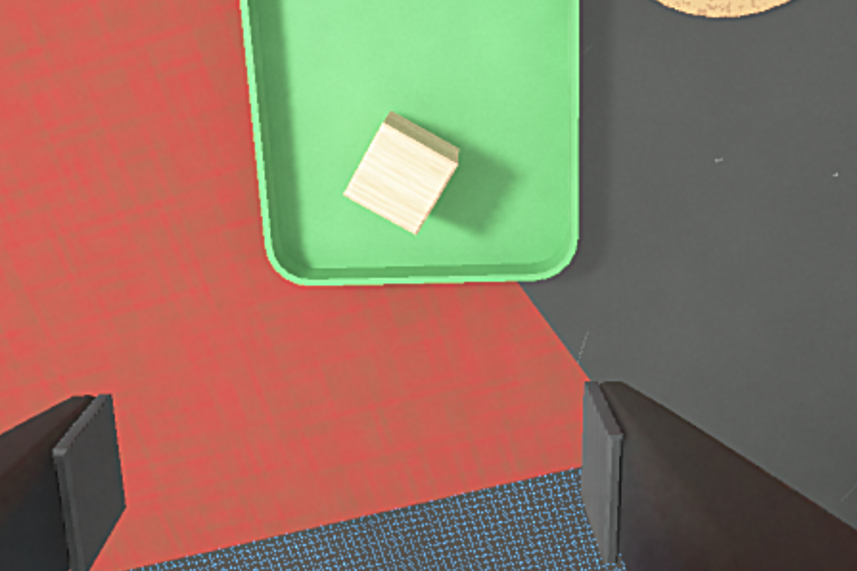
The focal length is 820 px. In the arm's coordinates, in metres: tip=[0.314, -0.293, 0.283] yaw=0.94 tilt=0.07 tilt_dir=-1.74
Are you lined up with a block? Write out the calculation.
Block: pixel (403, 173)
Spot straight below the gripper: (429, 130)
Offset right in the picture: about -0.009 m
Offset up in the picture: about -0.010 m
Picture right, in the arm's axes = (cos(yaw), sin(yaw)) = (cos(0.94), sin(0.94)) = (0.590, 0.808)
Picture up, in the arm's axes = (-sin(yaw), cos(yaw)) = (-0.808, 0.590)
Move = offset right * picture right + offset up * picture up = -0.009 * (0.590, 0.808) + (-0.010) * (-0.808, 0.590) = (0.003, -0.013) m
Goal = tip + move = (0.314, -0.293) + (0.003, -0.013) = (0.317, -0.306) m
Distance to move = sqrt(0.003^2 + (-0.013)^2) = 0.013 m
Lined up (within 0.02 m)? 0.013 < 0.02, so yes
